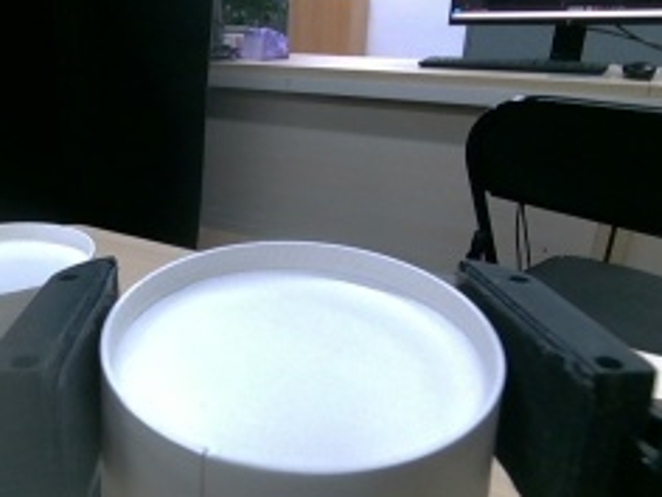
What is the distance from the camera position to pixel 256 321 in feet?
0.315

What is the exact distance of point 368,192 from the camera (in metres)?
1.662

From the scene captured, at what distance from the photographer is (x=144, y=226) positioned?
1.458m

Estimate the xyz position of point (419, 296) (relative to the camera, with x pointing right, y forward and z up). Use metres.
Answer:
(0.014, 0.104, -0.008)

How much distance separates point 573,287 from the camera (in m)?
1.105

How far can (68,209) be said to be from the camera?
55.67 inches

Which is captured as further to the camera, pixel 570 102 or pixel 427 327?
pixel 570 102

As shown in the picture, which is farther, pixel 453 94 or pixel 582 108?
pixel 453 94

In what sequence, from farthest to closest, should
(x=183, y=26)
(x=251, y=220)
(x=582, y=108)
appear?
(x=251, y=220) > (x=183, y=26) > (x=582, y=108)

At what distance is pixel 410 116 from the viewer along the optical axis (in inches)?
61.66

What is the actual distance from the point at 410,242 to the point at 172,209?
0.627 meters

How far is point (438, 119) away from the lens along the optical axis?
154.1cm

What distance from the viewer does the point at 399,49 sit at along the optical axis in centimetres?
440.7

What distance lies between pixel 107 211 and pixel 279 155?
510 mm

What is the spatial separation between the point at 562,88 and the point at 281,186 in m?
0.738

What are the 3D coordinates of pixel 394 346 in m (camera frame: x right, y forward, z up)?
(0.009, 0.093, -0.015)

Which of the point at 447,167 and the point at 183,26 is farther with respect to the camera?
the point at 447,167

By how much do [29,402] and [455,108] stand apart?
5.019 feet

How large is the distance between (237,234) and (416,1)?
307.1cm

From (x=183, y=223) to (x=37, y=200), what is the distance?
0.372 m

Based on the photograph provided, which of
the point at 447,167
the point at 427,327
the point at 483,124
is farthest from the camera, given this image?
the point at 447,167

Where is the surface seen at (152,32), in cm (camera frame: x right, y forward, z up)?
(-42.3, 141.2, 51.4)

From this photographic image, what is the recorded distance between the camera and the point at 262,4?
455.3cm
